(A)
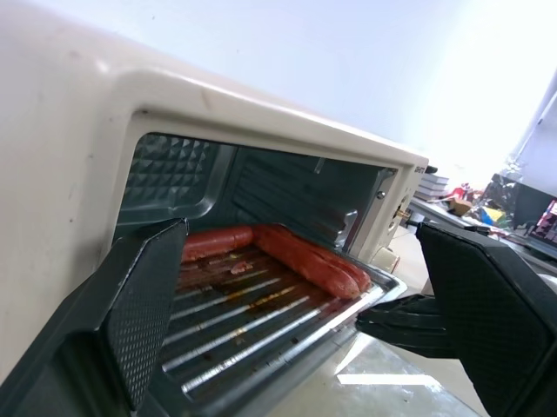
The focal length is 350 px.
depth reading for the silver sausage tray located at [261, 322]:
8.1 inches
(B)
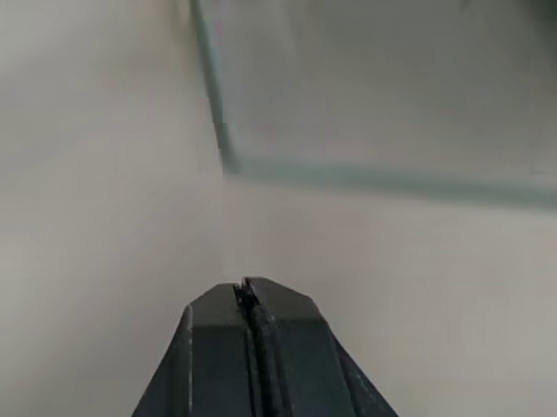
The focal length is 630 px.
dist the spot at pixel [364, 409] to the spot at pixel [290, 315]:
0.6 inches
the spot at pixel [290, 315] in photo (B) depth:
3.0 inches
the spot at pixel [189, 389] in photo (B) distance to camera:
2.5 inches
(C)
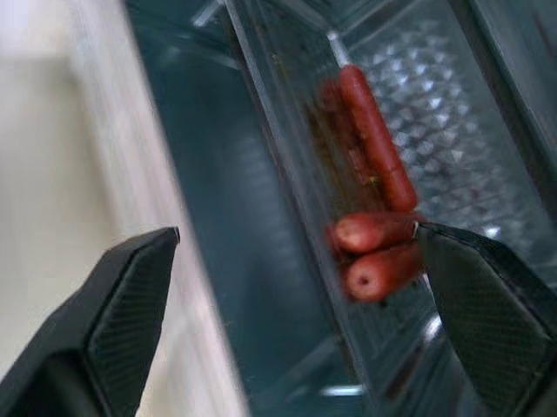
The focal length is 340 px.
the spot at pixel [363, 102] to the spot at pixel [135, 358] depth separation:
6.7 inches
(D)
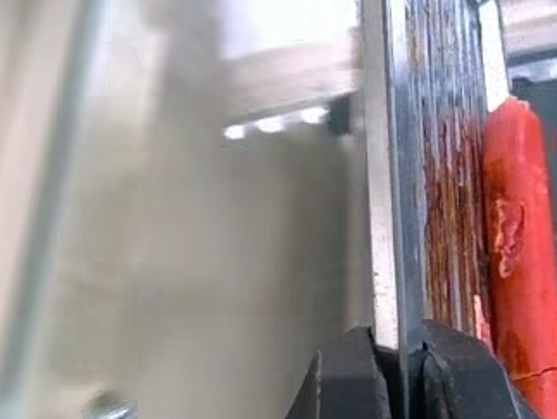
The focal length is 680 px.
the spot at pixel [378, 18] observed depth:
3.6 inches
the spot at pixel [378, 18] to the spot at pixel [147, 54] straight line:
6.0 inches
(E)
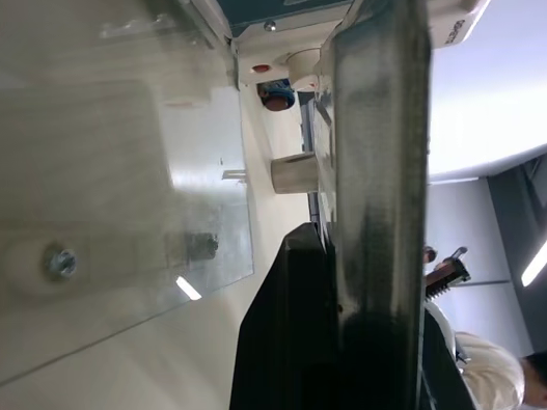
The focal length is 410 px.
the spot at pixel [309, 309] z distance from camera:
2.6 inches
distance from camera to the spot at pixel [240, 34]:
10.8 inches
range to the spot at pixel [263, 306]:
2.7 inches
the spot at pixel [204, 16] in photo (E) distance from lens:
9.3 inches
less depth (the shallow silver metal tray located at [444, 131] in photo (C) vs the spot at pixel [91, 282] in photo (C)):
the spot at pixel [91, 282] in photo (C)
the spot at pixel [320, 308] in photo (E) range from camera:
2.6 inches
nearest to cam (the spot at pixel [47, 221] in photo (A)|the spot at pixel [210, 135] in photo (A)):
the spot at pixel [47, 221] in photo (A)
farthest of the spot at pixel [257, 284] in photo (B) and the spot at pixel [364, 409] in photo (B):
the spot at pixel [257, 284] in photo (B)
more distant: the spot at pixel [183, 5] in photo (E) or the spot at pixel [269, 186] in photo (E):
the spot at pixel [269, 186] in photo (E)
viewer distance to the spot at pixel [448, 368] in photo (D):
2.8 inches
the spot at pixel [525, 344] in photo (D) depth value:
5.7 inches
